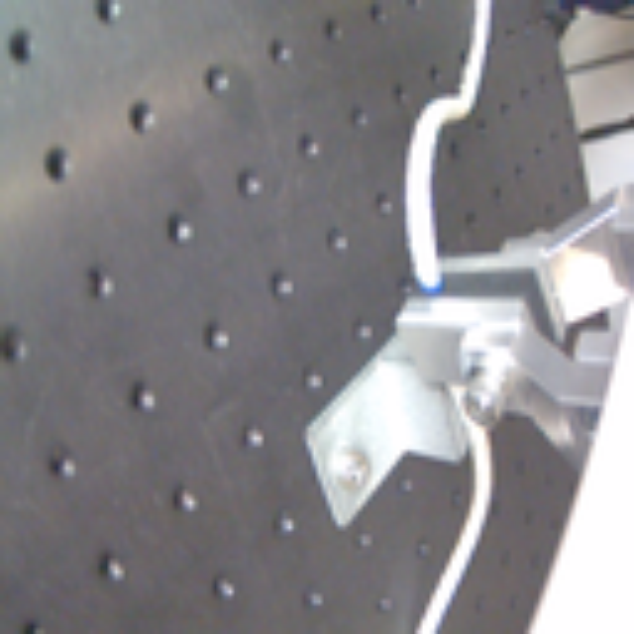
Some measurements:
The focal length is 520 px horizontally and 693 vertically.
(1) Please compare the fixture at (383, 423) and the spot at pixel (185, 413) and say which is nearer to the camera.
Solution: the spot at pixel (185, 413)
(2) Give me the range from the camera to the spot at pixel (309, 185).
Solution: 157 millimetres
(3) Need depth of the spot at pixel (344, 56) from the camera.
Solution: 166 millimetres
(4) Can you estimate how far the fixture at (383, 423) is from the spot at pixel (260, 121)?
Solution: 84 millimetres
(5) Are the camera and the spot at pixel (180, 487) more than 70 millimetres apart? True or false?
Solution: true
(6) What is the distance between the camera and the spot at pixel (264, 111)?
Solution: 148 millimetres
